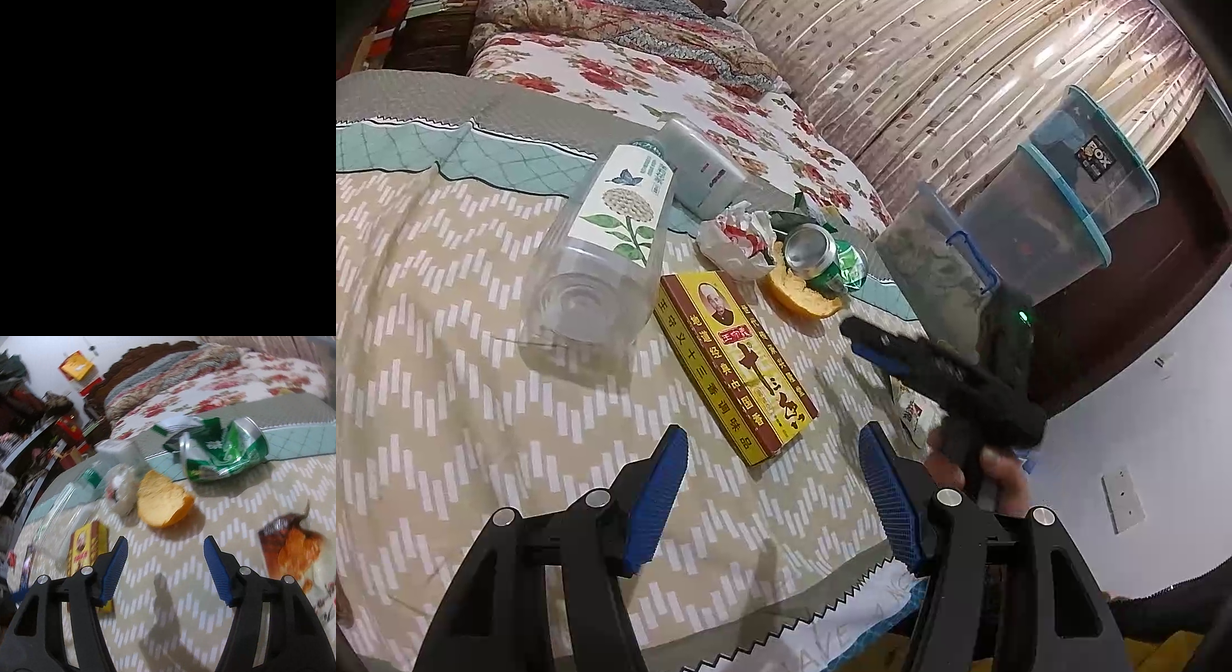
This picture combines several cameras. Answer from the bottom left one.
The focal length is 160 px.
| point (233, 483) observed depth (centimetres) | 17.2 |
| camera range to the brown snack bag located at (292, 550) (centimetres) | 8.4 |
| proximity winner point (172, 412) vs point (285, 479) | point (285, 479) |
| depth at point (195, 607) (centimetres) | 11.3 |
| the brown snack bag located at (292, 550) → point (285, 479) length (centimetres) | 9.4 |
